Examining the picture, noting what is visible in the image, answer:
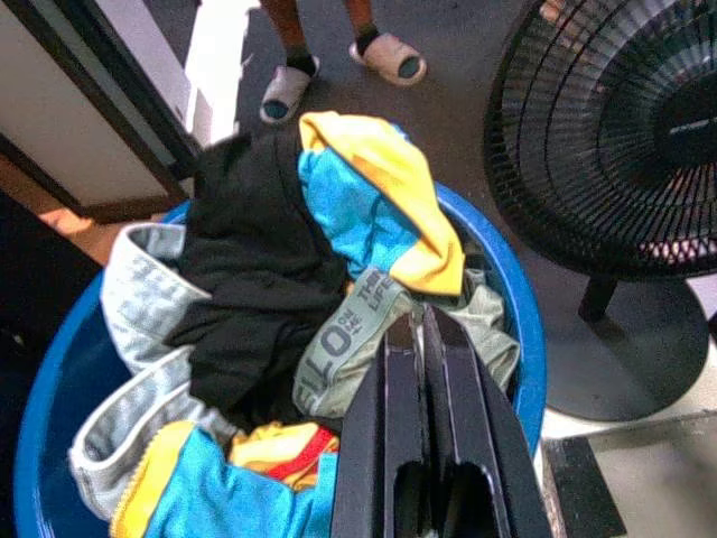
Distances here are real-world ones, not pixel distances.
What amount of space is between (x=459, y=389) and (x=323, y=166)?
262 mm

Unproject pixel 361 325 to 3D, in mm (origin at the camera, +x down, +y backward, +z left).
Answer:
(36, -305, 0)

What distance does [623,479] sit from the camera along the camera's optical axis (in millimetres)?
680

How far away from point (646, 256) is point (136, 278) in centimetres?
45.4

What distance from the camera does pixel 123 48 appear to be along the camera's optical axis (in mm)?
952

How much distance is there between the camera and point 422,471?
0.072 metres

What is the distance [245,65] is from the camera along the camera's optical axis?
4.638 ft

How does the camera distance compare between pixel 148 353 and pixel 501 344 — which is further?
pixel 148 353

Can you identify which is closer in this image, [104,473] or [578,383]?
[104,473]

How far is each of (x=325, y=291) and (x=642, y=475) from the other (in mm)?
641

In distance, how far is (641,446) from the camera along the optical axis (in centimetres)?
69.8

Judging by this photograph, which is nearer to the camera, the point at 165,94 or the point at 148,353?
the point at 148,353

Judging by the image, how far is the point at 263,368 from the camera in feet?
0.926

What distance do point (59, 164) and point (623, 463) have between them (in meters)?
1.253

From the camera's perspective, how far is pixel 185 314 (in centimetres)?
29.8

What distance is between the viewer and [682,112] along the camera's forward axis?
1.127ft

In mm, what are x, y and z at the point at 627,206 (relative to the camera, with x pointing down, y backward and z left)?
(-59, -415, -244)

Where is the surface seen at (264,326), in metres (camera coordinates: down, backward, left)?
(0.036, -0.291, 0.062)

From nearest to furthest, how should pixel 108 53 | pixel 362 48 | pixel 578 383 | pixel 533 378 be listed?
pixel 533 378 → pixel 578 383 → pixel 108 53 → pixel 362 48

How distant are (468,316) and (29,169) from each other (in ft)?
3.720

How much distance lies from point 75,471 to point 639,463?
750 mm

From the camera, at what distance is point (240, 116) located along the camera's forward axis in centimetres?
128.0

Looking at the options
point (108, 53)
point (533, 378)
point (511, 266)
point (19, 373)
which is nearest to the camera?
point (533, 378)
